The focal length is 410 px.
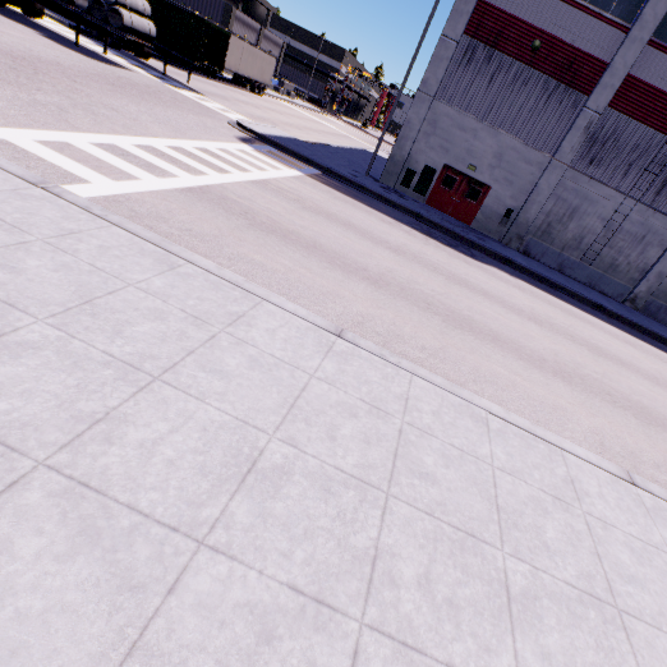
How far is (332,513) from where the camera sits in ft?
11.3

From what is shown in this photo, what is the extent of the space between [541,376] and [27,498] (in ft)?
29.7

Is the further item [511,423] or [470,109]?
[470,109]

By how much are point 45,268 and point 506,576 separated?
5810mm

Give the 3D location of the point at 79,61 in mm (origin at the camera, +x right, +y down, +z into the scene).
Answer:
(-10648, -11428, 18663)

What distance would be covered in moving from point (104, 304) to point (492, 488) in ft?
15.9

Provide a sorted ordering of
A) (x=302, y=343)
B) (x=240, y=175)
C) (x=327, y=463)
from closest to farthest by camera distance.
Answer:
(x=327, y=463), (x=302, y=343), (x=240, y=175)

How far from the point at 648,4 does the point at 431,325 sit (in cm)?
2121

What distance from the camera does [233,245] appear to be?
8.29 metres

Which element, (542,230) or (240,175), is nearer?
(240,175)

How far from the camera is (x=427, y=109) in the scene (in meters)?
22.3

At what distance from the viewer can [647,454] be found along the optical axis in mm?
7555

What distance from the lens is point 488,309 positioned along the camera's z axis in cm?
1170

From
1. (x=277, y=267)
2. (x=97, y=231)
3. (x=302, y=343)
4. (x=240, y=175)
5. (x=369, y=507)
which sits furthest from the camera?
(x=240, y=175)

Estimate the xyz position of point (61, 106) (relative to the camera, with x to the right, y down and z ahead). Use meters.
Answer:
(-7.22, -6.04, 11.79)

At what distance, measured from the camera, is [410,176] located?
23752 mm

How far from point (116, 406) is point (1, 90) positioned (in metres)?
11.6

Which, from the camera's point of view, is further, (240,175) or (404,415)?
(240,175)

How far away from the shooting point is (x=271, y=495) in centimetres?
339

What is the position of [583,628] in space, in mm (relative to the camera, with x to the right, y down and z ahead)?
(2213, 2608, 3353)

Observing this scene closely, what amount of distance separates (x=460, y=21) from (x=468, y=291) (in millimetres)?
16299

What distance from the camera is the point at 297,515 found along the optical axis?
331cm

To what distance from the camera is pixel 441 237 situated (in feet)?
61.4
